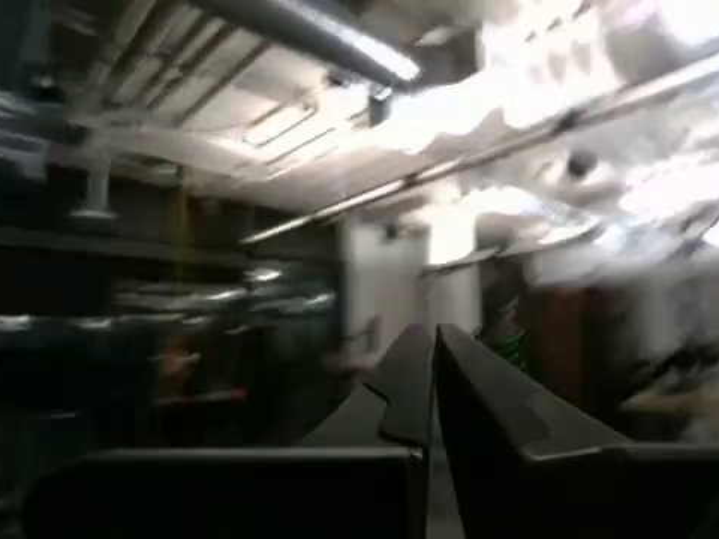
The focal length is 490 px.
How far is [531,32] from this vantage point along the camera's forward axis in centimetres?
269.5

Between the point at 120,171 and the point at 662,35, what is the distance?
13.468ft

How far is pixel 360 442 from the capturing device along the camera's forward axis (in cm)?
5.9

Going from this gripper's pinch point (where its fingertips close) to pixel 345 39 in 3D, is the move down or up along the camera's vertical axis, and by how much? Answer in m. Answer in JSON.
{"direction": "up", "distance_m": 1.160}

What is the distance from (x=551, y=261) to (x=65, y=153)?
421.5 centimetres

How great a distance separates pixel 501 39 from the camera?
2754 millimetres

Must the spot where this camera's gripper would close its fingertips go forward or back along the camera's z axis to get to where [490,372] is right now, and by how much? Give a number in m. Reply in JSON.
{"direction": "back", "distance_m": 0.029}

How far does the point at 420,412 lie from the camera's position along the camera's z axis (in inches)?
2.63

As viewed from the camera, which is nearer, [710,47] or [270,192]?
[710,47]

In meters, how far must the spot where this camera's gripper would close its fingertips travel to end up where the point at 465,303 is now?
4.59

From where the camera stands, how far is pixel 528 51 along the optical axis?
2.82m

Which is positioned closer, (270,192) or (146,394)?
(146,394)

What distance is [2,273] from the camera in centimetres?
383.2

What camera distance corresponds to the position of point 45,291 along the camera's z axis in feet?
12.93

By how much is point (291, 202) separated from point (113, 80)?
186.4 cm

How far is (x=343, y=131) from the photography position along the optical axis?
3702mm

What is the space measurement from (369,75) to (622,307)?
2.48m

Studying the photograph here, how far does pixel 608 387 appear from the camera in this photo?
10.710 ft

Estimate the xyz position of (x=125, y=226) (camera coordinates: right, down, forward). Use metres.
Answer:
(-2.003, -0.367, 4.334)

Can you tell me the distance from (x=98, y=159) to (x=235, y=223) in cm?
125.6

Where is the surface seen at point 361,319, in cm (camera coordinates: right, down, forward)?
(2.9, 48.1, 472.5)

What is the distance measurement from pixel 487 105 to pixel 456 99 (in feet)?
0.76

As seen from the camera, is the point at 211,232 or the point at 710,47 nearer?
the point at 710,47

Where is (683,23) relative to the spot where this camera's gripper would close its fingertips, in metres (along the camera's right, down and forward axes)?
(1.781, -1.387, 2.440)

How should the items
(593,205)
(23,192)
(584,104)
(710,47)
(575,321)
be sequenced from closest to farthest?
(710,47)
(584,104)
(575,321)
(23,192)
(593,205)

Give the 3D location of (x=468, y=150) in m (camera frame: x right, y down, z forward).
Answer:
(0.851, -0.931, 3.761)

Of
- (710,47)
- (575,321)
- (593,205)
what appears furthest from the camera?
(593,205)
